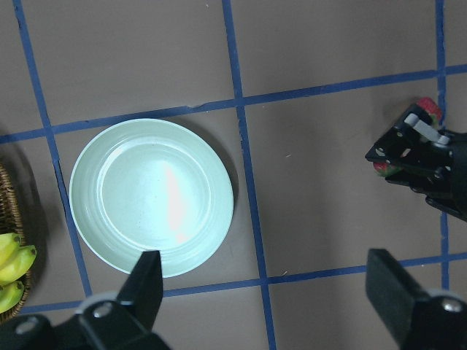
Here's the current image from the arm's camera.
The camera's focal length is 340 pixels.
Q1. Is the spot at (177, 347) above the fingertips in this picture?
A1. No.

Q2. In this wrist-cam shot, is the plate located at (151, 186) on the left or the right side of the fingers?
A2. Left for the plate located at (151, 186).

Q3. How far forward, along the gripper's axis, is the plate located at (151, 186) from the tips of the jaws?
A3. Roughly 26.5 centimetres ahead of the tips.

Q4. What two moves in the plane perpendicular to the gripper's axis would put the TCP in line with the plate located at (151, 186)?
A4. Move 12.8 centimetres to the left and 3.3 centimetres down.

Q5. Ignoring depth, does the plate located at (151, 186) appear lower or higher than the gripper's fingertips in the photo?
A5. In the photo, the plate located at (151, 186) appears higher than the gripper's fingertips.

